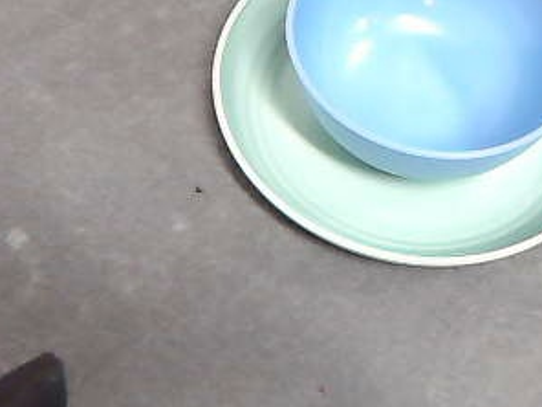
Q: What is the distance between the camera and point x=537, y=319? Tell me briefly.
A: Roughly 359 mm.
Q: how far away is point x=238, y=156 from the camera in this shot
Tell me briefly.
A: Estimated at 374 mm.
Q: i need the depth for point x=110, y=303
Tell me briefly.
A: The depth is 366 mm.
Q: Give the depth of point x=295, y=389 relative to the camera. Tell me briefly.
A: Close to 345 mm.
Q: Estimate the camera's range to point x=191, y=286. Tell me briefly.
A: I'd estimate 368 mm.
Q: Roughly how far is point x=238, y=136 from point x=270, y=134 in the actual scene? Tell me briefly.
A: Straight line: 21 mm.
